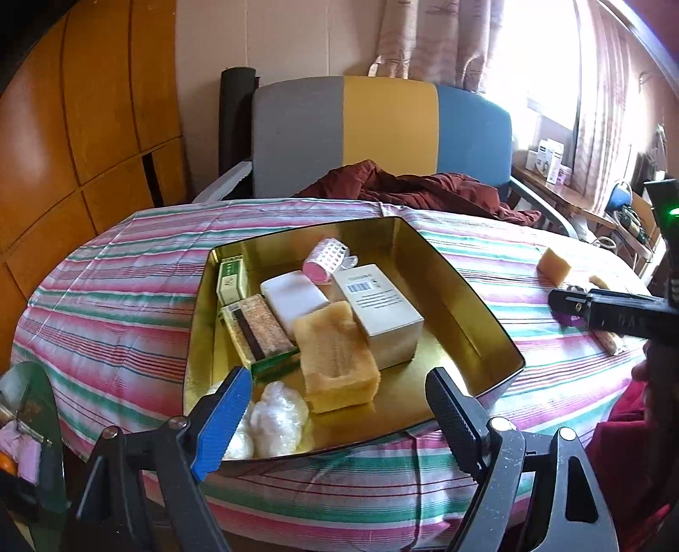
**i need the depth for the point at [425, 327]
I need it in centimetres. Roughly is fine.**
28

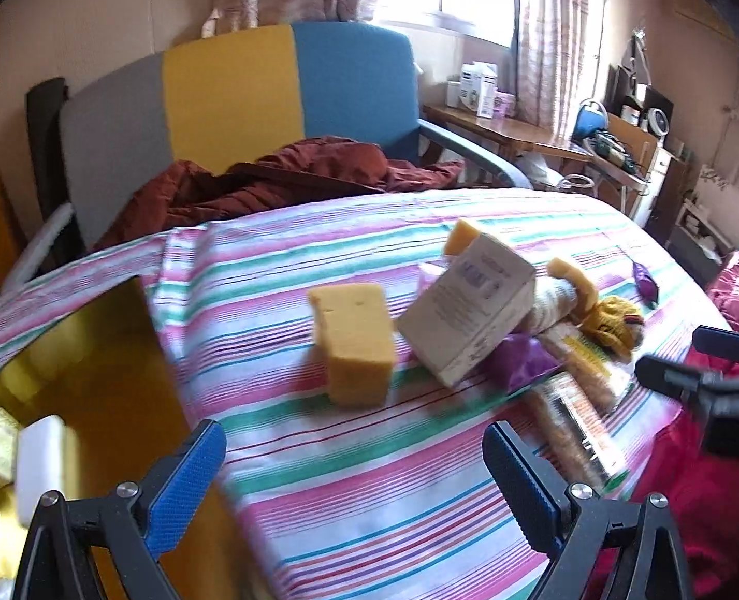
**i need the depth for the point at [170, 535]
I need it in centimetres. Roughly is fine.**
5

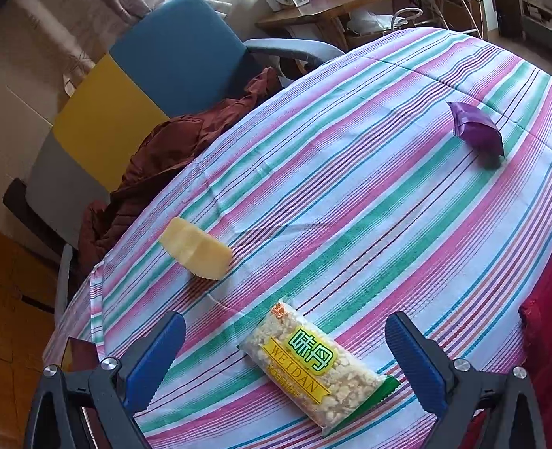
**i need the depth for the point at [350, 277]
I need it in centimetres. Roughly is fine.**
18

